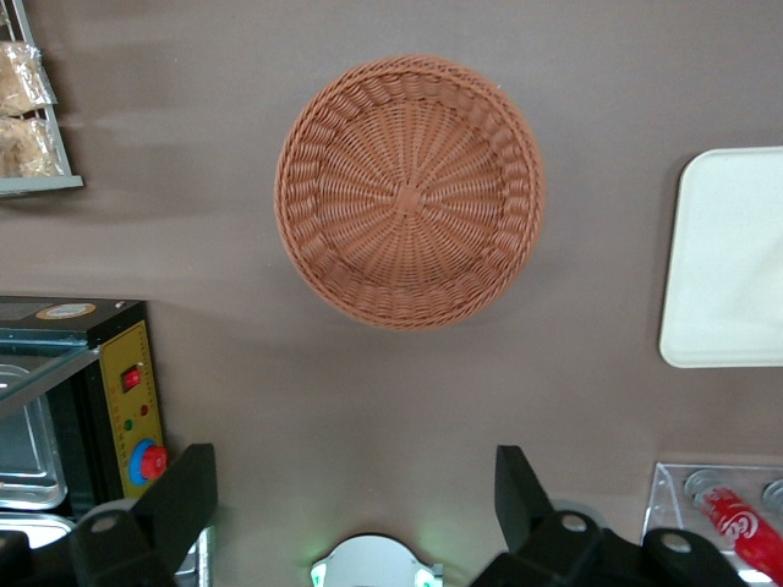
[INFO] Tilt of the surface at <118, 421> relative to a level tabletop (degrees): 90 deg
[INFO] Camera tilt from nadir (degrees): 17 deg
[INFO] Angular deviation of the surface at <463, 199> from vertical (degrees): 88 deg
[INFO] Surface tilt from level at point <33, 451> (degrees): 6 deg
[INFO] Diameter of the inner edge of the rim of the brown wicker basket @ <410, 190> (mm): 274 mm
